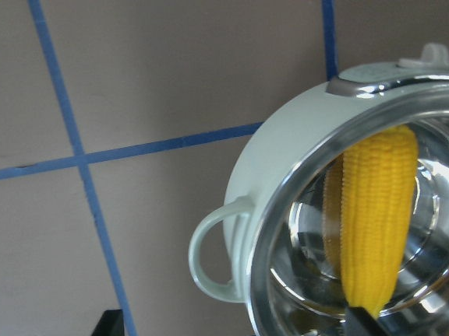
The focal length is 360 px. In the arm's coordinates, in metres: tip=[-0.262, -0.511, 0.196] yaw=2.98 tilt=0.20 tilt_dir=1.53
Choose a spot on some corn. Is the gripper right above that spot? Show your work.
Corn: at (380, 165)
Going straight down, the gripper lands at: (210, 185)
Gap right in the picture ≈ 0.113 m
Gap up in the picture ≈ 0.043 m
Picture right, in the arm's axes = (cos(yaw), sin(yaw)) = (cos(2.98), sin(2.98)) = (-0.987, 0.161)
Picture up, in the arm's axes = (-sin(yaw), cos(yaw)) = (-0.161, -0.987)
Move = gap right · picture right + gap up · picture up = 0.113 · (-0.987, 0.161) + 0.043 · (-0.161, -0.987) = (-0.118, -0.024) m
New position = tip + move = (-0.262, -0.511) + (-0.118, -0.024) = (-0.380, -0.535) m
Distance to move = √((-0.118)² + (-0.024)²) = 0.120 m
Lined up (within 0.02 m)? 0.120 ≥ 0.02, so no
